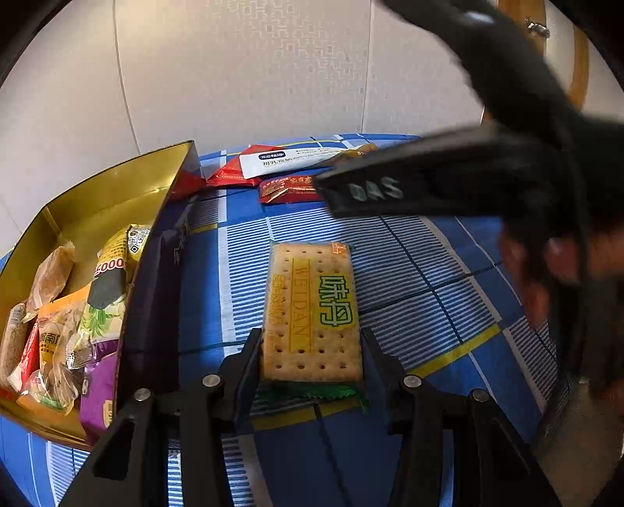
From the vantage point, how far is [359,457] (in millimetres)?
87

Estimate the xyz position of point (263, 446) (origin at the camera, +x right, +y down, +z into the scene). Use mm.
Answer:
(-23, 83, 90)

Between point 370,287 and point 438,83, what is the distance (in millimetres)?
483

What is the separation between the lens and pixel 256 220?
0.629 ft

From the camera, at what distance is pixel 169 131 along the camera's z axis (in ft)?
0.906

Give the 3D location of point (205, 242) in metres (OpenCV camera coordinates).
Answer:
(-0.084, -0.023, 0.176)

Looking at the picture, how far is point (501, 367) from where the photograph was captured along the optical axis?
0.108 meters

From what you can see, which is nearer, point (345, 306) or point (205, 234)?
point (345, 306)

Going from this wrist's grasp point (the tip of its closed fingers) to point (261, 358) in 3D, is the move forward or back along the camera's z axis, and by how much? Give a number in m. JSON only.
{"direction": "back", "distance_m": 0.032}

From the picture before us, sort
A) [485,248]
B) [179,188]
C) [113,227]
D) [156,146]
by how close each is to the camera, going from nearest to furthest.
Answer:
[179,188]
[485,248]
[113,227]
[156,146]

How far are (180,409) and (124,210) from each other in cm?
26.3

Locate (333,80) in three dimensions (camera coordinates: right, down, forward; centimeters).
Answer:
(3.5, -31.1, 29.6)

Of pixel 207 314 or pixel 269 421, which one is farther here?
pixel 207 314

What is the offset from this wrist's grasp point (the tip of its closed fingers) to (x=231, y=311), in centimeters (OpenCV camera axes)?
(-4.8, -1.1, 0.7)

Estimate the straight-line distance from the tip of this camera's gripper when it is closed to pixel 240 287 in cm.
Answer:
5.5

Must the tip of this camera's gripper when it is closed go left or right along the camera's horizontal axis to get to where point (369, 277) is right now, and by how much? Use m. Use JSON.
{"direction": "right", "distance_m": 0.038}

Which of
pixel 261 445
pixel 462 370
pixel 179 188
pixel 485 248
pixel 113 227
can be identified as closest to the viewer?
pixel 261 445

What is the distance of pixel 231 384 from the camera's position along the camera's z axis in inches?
2.90

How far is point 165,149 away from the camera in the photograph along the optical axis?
0.661 feet

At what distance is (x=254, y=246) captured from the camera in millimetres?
172

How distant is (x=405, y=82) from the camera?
31.6cm

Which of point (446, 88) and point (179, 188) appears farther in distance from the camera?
point (446, 88)

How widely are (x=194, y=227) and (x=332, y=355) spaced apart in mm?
160

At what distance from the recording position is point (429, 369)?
4.45 inches

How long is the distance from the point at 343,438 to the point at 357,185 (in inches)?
4.28

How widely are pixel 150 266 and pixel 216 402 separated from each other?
7.8 cm

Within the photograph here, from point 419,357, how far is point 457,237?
122 millimetres
